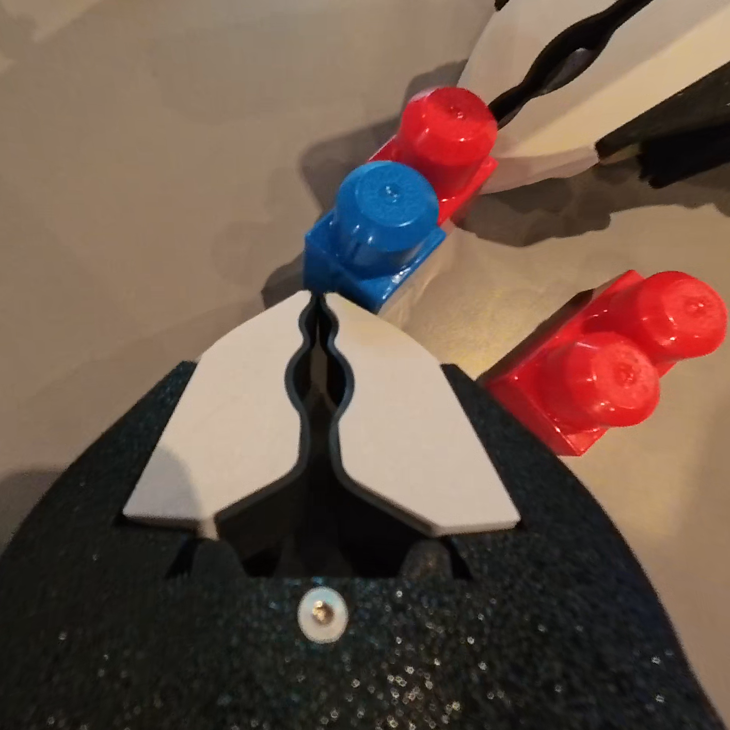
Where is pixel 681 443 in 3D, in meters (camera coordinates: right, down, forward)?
(0.110, 0.026, 0.166)

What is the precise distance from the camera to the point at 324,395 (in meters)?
0.149

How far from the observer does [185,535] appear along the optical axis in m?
0.062

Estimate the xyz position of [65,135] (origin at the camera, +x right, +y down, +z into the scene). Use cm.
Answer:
(-12.5, -9.6, 15.1)

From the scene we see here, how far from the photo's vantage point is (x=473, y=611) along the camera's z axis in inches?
2.17

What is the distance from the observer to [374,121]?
0.571 feet

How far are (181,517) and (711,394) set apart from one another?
188 mm

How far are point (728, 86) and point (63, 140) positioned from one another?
0.223m

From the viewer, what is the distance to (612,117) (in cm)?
12.7

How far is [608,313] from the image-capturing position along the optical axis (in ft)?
0.478

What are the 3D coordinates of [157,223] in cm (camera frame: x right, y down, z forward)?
(-8.3, -5.6, 15.0)

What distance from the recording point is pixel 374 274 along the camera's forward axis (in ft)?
0.387

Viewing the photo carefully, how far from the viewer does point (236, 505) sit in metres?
0.066

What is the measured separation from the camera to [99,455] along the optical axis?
0.070m

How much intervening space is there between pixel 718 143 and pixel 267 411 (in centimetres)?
16.5

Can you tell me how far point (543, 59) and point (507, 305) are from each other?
8.3 cm

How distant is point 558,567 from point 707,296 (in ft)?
0.359
